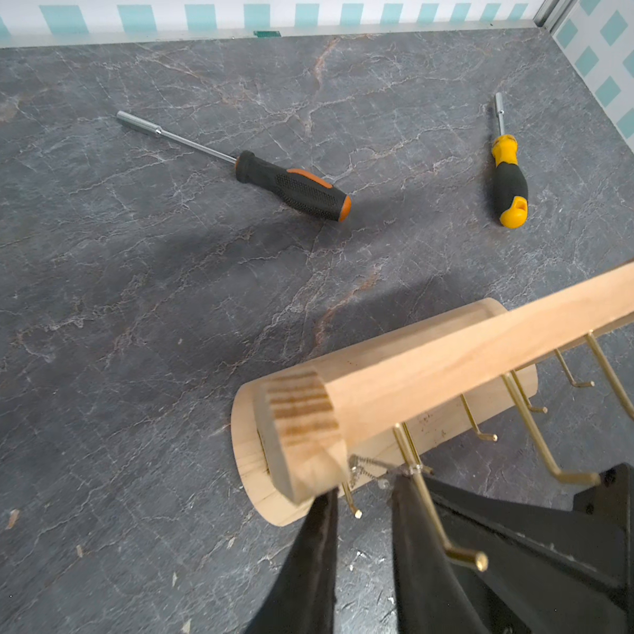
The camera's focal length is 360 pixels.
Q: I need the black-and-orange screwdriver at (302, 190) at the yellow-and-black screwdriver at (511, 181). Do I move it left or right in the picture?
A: Right
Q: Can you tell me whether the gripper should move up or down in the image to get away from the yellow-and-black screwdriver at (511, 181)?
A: Down
